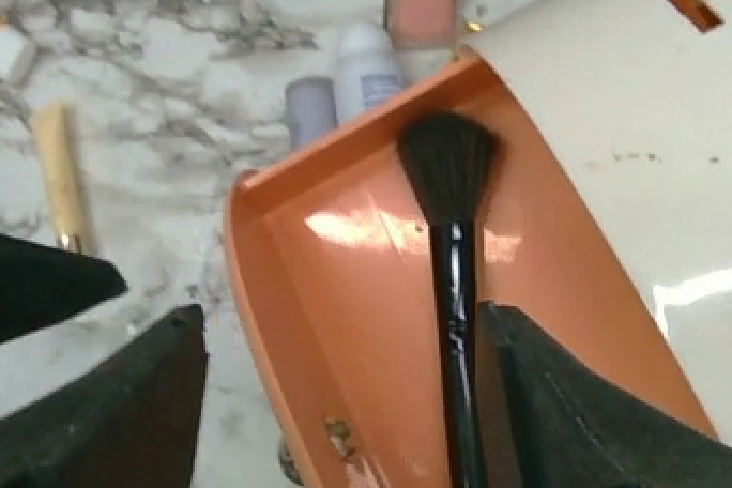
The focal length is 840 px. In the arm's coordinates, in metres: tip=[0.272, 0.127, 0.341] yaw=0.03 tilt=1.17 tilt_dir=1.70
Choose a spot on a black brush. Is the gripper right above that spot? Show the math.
Black brush: at (446, 148)
Spot straight below the gripper: (459, 390)
Gap right in the image ≈ -0.001 m
Gap up in the image ≈ 0.081 m
Image right, in the arm's axes = (cos(yaw), sin(yaw)) = (cos(0.03), sin(0.03)) = (1.000, 0.030)
Image up, in the arm's axes = (-sin(yaw), cos(yaw)) = (-0.030, 1.000)
Move = gap right · image right + gap up · image up = -0.001 · (1.000, 0.030) + 0.081 · (-0.030, 1.000) = (-0.003, 0.081) m
Target = tip + move = (0.272, 0.127) + (-0.003, 0.081) = (0.269, 0.208) m
Distance to move = √((-0.003)² + 0.081²) = 0.081 m
Lined up (within 0.02 m)? 0.081 ≥ 0.02, so no
